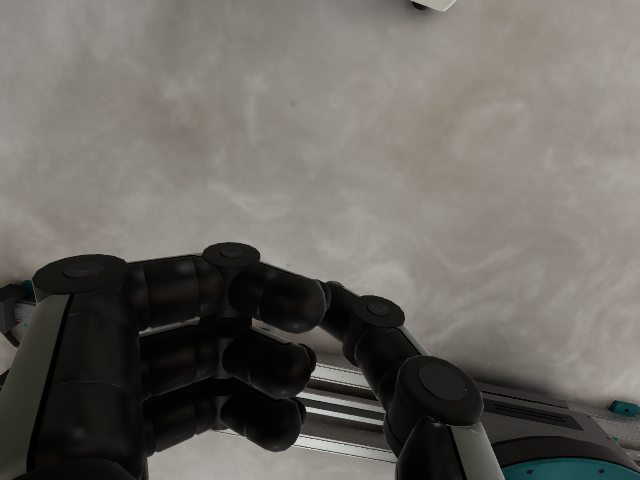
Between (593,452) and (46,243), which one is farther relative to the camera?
(46,243)

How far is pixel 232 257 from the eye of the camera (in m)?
0.088

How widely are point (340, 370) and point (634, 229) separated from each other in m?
0.630

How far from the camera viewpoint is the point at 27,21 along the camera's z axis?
0.496 metres

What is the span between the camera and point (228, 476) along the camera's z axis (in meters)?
0.825

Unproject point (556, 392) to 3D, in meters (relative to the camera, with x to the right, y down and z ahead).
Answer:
(0.545, 0.351, 0.738)

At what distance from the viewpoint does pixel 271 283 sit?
82mm

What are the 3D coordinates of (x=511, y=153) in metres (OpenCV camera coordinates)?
(0.336, -0.152, 0.563)

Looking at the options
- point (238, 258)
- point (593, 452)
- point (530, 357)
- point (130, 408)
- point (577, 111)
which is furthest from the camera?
point (530, 357)

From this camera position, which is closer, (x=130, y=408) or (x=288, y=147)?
(x=130, y=408)

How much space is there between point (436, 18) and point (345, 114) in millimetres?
195

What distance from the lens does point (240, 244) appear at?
0.318 feet

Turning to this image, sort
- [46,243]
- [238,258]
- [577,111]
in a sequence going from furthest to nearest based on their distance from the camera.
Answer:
[46,243], [577,111], [238,258]

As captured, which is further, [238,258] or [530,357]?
[530,357]

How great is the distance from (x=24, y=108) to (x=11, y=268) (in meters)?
0.314

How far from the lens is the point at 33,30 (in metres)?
0.500

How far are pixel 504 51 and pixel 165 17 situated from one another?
0.535 m

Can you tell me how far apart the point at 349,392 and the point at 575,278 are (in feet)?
1.740

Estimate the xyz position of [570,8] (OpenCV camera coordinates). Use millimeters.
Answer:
(385, -356, 492)

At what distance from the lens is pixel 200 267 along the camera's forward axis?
82 millimetres

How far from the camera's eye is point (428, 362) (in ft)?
0.298

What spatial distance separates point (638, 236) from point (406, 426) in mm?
795

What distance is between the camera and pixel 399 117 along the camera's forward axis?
1.781ft
